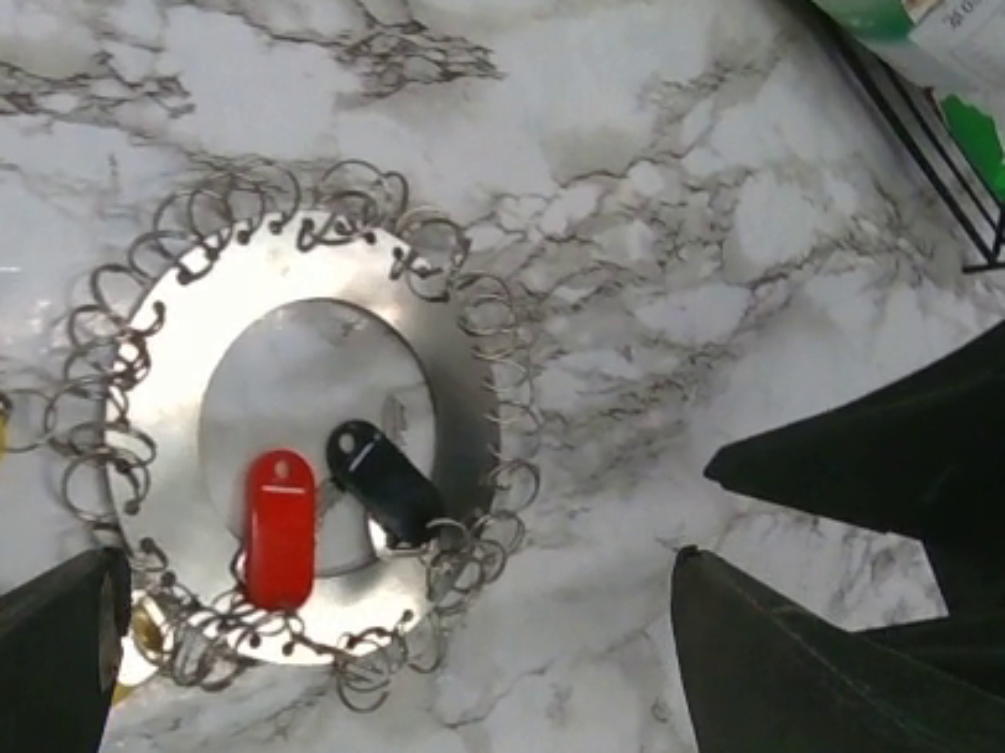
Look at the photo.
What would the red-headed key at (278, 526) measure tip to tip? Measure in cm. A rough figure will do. It comes to about 5 cm.
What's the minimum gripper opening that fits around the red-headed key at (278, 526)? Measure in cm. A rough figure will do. I'd put it at 2 cm.
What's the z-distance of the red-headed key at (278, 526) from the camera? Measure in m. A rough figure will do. Estimated at 0.29 m.
